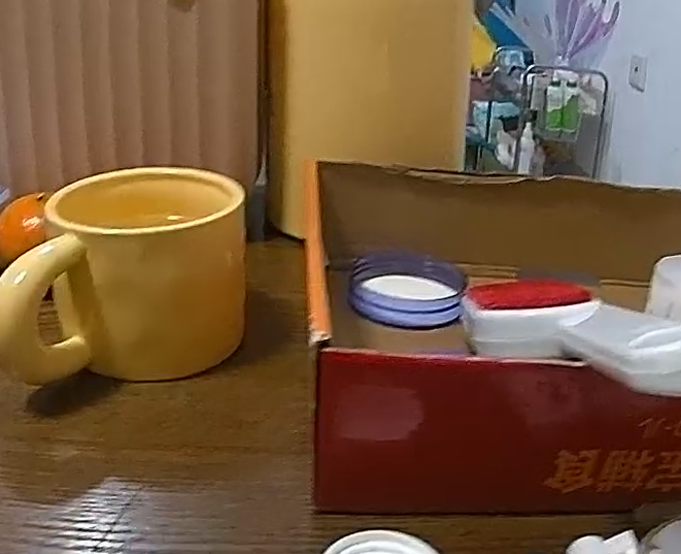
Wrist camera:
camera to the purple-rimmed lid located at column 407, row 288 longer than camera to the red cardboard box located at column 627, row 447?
yes
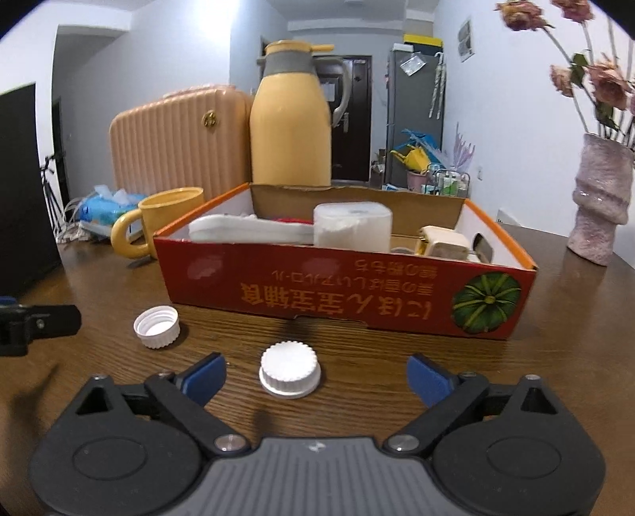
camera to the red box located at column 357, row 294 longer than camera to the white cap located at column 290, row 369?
yes
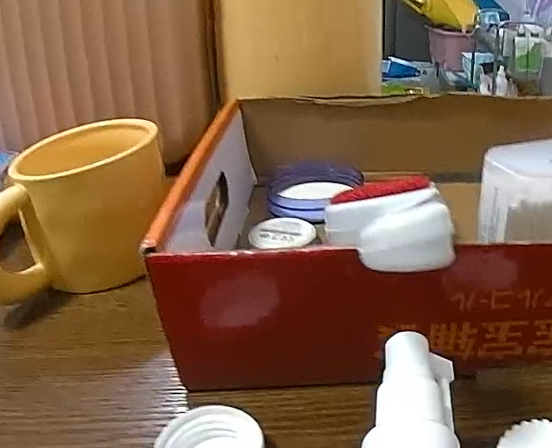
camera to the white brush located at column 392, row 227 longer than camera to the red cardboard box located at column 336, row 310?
no
